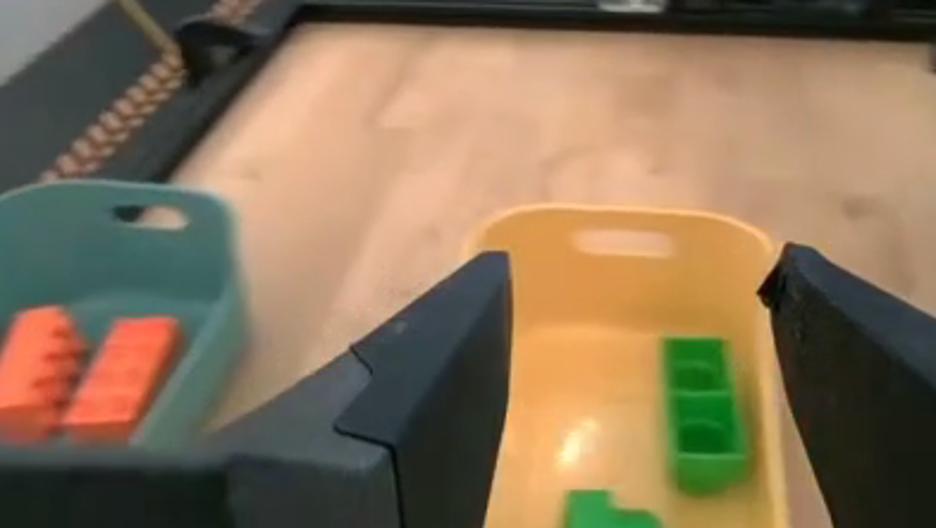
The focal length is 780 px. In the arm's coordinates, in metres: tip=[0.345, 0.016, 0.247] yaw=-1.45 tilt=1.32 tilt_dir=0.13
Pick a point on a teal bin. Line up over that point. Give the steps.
Teal bin: pixel (51, 247)
Going straight down, the gripper lands: below the picture
Error right in the picture: about -0.300 m
Error up in the picture: about 0.239 m
Picture right, in the arm's axes = (cos(yaw), sin(yaw)) = (cos(-1.45), sin(-1.45)) = (0.121, -0.993)
Picture up, in the arm's axes = (-sin(yaw), cos(yaw)) = (0.993, 0.121)
Move = error right * picture right + error up * picture up = -0.300 * (0.121, -0.993) + 0.239 * (0.993, 0.121) = (0.201, 0.327) m
Target = tip + move = (0.345, 0.016) + (0.201, 0.327) = (0.546, 0.343) m
Length of the move = sqrt(0.201^2 + 0.327^2) = 0.384 m
Lined up before moving (within 0.02 m)? 0.384 >= 0.02, so no
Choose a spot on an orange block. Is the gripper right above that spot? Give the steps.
Orange block: pixel (34, 369)
Going straight down, the gripper lands: below the picture
Error right in the picture: about -0.274 m
Error up in the picture: about 0.167 m
Picture right, in the arm's axes = (cos(yaw), sin(yaw)) = (cos(-1.45), sin(-1.45)) = (0.121, -0.993)
Picture up, in the arm's axes = (-sin(yaw), cos(yaw)) = (0.993, 0.121)
Move = error right * picture right + error up * picture up = -0.274 * (0.121, -0.993) + 0.167 * (0.993, 0.121) = (0.133, 0.292) m
Target = tip + move = (0.345, 0.016) + (0.133, 0.292) = (0.478, 0.308) m
Length of the move = sqrt(0.133^2 + 0.292^2) = 0.321 m
Lined up (within 0.02 m)? 0.321 >= 0.02, so no
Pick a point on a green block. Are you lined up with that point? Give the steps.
Green block: pixel (710, 433)
Going straight down, the gripper lands: below the picture
Error right in the picture: about 0.046 m
Error up in the picture: about 0.134 m
Picture right, in the arm's axes = (cos(yaw), sin(yaw)) = (cos(-1.45), sin(-1.45)) = (0.121, -0.993)
Picture up, in the arm's axes = (-sin(yaw), cos(yaw)) = (0.993, 0.121)
Move = error right * picture right + error up * picture up = 0.046 * (0.121, -0.993) + 0.134 * (0.993, 0.121) = (0.139, -0.029) m
Target = tip + move = (0.345, 0.016) + (0.139, -0.029) = (0.484, -0.013) m
Length of the move = sqrt(0.139^2 + (-0.029)^2) = 0.142 m
Lined up (within 0.02 m)? 0.142 >= 0.02, so no
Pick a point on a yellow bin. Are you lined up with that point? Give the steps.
Yellow bin: pixel (636, 275)
Going straight down, the gripper lands: below the picture
Error right in the picture: about 0.018 m
Error up in the picture: about 0.215 m
Picture right, in the arm's axes = (cos(yaw), sin(yaw)) = (cos(-1.45), sin(-1.45)) = (0.121, -0.993)
Picture up, in the arm's axes = (-sin(yaw), cos(yaw)) = (0.993, 0.121)
Move = error right * picture right + error up * picture up = 0.018 * (0.121, -0.993) + 0.215 * (0.993, 0.121) = (0.216, 0.008) m
Target = tip + move = (0.345, 0.016) + (0.216, 0.008) = (0.561, 0.024) m
Length of the move = sqrt(0.216^2 + 0.008^2) = 0.216 m
Lined up (within 0.02 m)? 0.216 >= 0.02, so no
